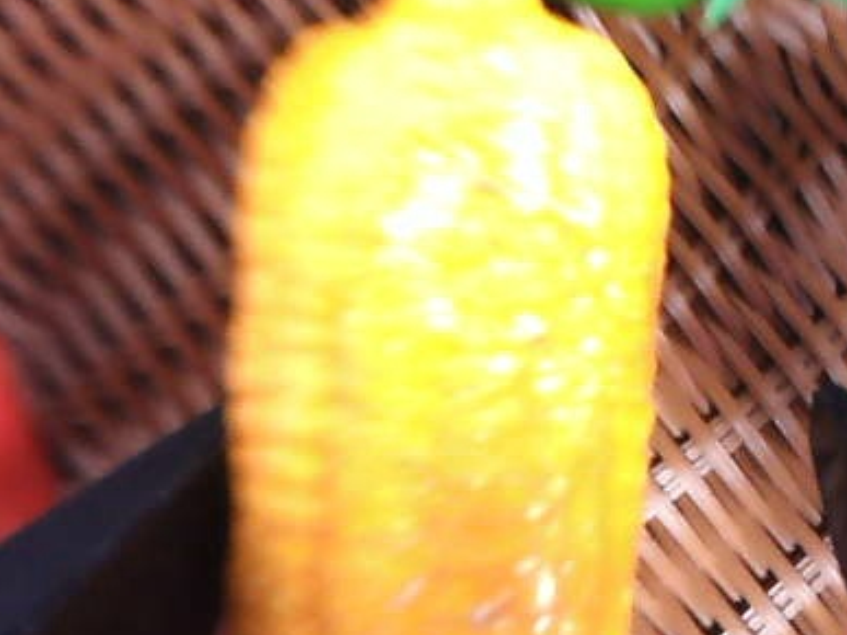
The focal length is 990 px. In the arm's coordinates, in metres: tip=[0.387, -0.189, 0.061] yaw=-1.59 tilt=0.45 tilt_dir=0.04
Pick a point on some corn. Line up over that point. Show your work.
Corn: pixel (447, 351)
Going straight down, the gripper lands at: (547, 415)
Offset right in the picture ≈ -0.009 m
Offset up in the picture ≈ 0.010 m
Picture right, in the arm's axes = (cos(yaw), sin(yaw)) = (cos(-1.59), sin(-1.59)) = (-0.019, -1.000)
Picture up, in the arm's axes = (-sin(yaw), cos(yaw)) = (1.000, -0.019)
Move = offset right × picture right + offset up × picture up = -0.009 × (-0.019, -1.000) + 0.010 × (1.000, -0.019) = (0.010, 0.009) m
Target = tip + move = (0.387, -0.189) + (0.010, 0.009) = (0.397, -0.180) m
Length of the move = √(0.010² + 0.009²) = 0.013 m
Already lined up (within 0.02 m)? 0.013 < 0.02, so yes
